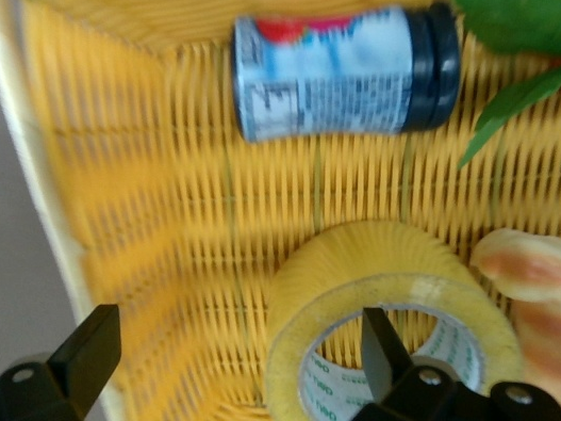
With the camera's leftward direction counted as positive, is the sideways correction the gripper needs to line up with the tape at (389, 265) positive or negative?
negative
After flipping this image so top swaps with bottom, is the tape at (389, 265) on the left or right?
right
